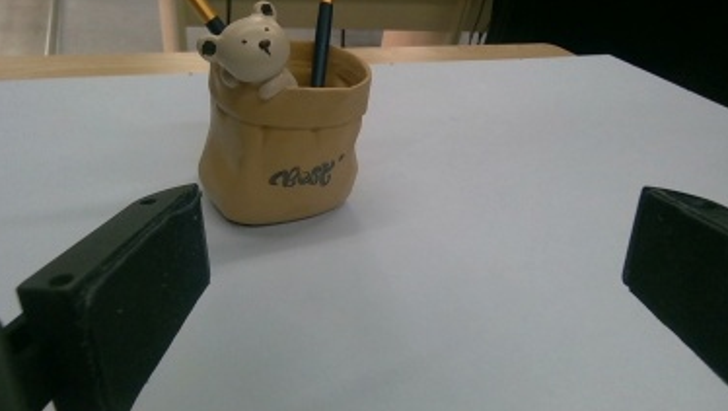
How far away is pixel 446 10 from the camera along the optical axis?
1.814m

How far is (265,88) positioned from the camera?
0.572 feet

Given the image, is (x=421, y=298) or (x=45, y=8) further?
(x=45, y=8)

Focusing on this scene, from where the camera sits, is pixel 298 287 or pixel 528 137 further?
pixel 528 137

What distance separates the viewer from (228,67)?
16.5 cm

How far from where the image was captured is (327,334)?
18.0 centimetres

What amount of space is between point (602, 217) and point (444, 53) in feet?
1.169

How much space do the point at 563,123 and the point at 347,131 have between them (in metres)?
0.277

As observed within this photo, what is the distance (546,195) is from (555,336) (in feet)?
0.401

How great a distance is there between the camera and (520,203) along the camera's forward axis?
0.917 ft

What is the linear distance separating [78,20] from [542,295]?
2739 mm

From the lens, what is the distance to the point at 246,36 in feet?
0.525

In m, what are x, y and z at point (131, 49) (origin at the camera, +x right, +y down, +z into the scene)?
(-1.120, -0.751, 2.023)

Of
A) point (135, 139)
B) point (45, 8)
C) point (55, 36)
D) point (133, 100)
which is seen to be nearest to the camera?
point (135, 139)

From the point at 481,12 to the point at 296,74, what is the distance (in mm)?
1837

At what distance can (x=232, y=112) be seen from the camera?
184 mm

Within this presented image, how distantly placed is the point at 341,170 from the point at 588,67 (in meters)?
0.479

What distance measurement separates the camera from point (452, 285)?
0.213 metres

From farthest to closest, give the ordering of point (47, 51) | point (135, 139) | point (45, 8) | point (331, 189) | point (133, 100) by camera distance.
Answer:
point (45, 8) > point (47, 51) > point (133, 100) > point (135, 139) > point (331, 189)

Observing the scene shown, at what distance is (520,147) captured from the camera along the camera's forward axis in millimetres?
345

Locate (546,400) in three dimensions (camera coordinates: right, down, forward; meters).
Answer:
(0.074, 0.080, 0.172)

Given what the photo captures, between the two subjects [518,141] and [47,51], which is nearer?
[518,141]

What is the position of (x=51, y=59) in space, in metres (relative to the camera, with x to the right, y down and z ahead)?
(-0.279, -0.131, 0.376)
